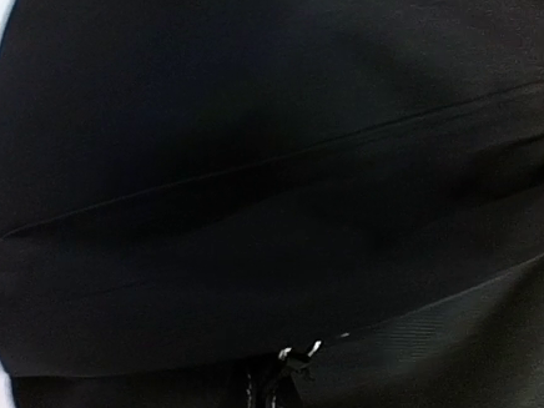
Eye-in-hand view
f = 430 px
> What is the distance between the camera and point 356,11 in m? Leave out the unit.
0.158
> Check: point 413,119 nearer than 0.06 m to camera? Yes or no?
no
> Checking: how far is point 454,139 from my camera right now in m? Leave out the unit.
0.150
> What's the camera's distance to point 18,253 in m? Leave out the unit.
0.159
